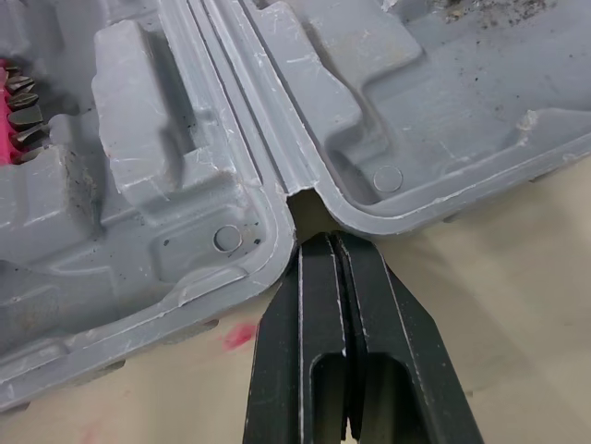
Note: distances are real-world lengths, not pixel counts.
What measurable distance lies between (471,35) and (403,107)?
0.036m

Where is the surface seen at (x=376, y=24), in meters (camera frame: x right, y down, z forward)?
(0.026, -0.064, 0.116)

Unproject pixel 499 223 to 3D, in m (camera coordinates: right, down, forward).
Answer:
(0.057, 0.000, 0.101)

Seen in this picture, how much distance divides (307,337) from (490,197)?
55mm

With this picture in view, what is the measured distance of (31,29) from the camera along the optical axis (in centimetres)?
13.9

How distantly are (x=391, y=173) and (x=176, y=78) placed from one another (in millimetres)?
78

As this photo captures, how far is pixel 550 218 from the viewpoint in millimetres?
100

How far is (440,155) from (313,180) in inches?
1.61

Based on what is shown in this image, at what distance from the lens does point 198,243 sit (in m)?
0.104

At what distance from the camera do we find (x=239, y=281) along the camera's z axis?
3.13 inches

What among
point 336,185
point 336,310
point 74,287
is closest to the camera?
point 336,310

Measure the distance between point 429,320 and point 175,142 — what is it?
8.4cm

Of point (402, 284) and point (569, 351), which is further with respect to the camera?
point (569, 351)

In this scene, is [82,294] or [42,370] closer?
[42,370]

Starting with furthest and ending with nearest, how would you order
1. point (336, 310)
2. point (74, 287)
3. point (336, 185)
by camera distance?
point (74, 287) → point (336, 185) → point (336, 310)

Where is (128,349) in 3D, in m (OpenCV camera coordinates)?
(-0.036, 0.027, 0.077)

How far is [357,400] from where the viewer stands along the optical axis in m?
0.062

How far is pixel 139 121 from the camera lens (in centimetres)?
10.6

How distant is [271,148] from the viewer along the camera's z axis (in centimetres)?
9.2

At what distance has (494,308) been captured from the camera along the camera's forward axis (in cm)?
9.7

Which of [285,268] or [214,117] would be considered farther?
[214,117]

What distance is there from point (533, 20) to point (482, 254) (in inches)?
3.10

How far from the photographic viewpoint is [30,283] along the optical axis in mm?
107
